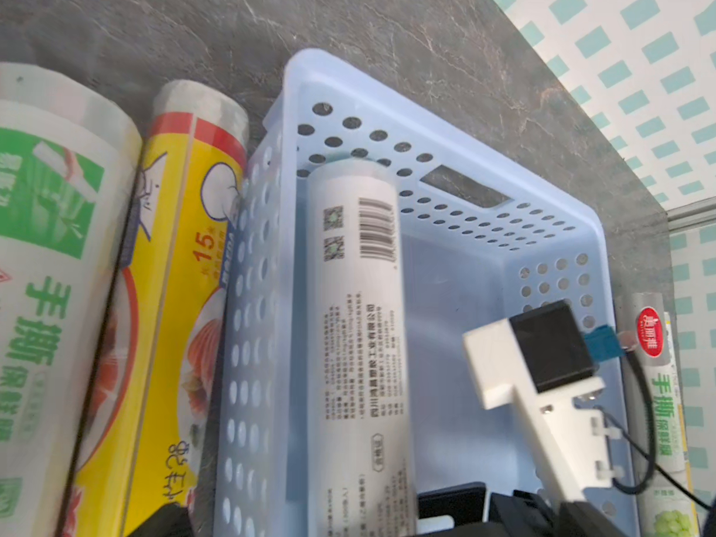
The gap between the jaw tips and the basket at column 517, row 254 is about 0.275 meters.
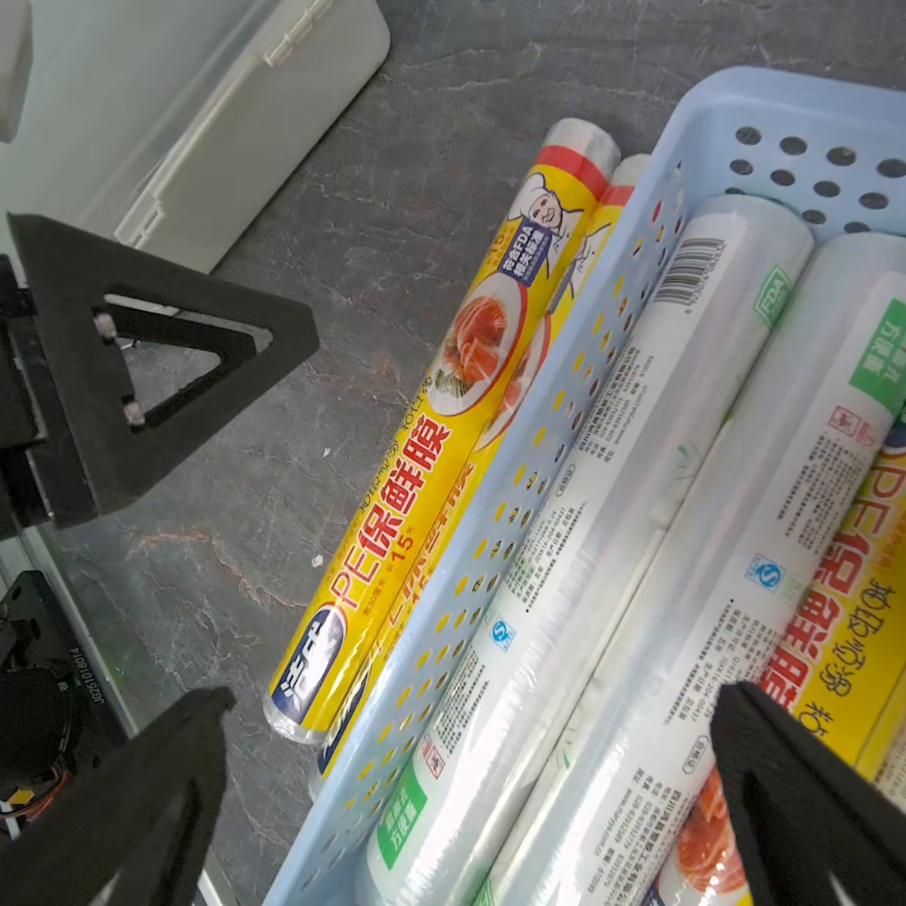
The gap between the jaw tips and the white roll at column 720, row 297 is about 0.172 meters.
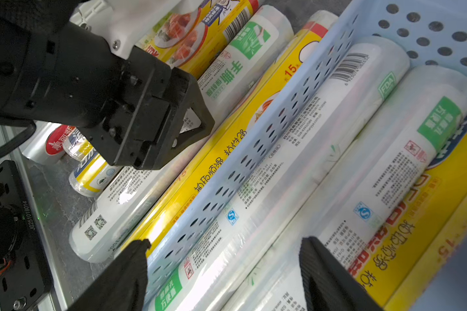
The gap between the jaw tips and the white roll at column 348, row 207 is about 0.113 meters.
